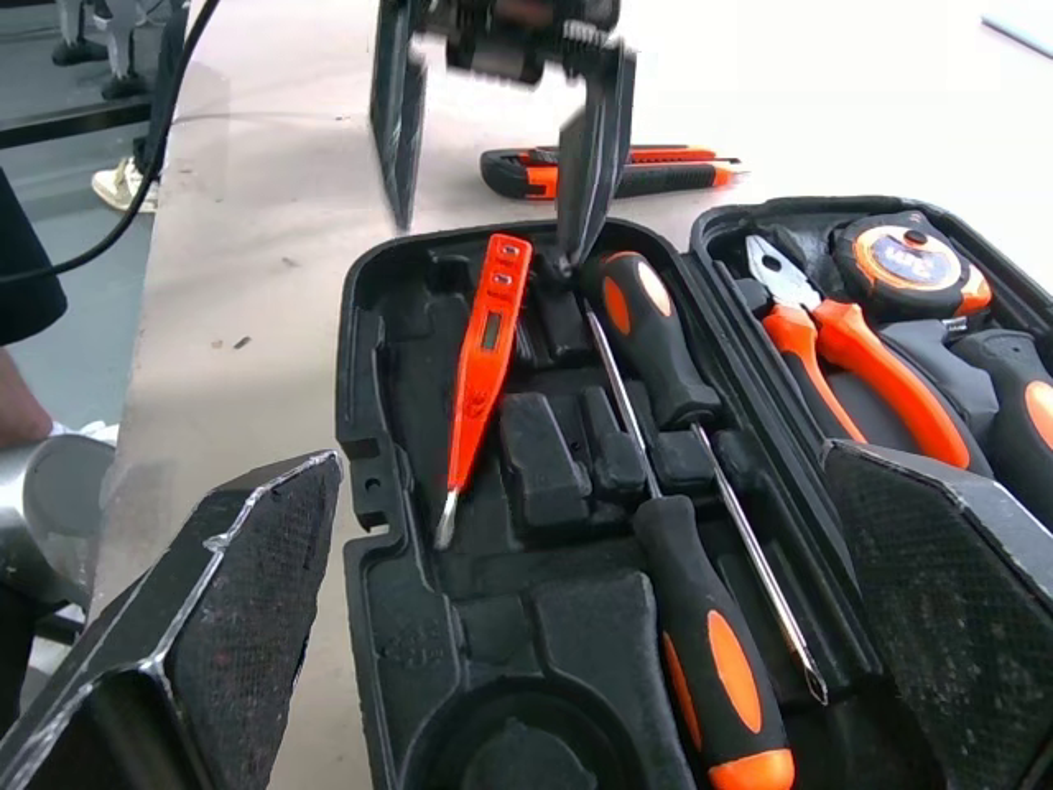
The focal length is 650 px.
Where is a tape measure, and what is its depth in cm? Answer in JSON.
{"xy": [905, 272], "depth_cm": 26.3}
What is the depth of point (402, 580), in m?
0.18
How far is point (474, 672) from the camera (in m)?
0.17
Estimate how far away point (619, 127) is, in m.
0.24
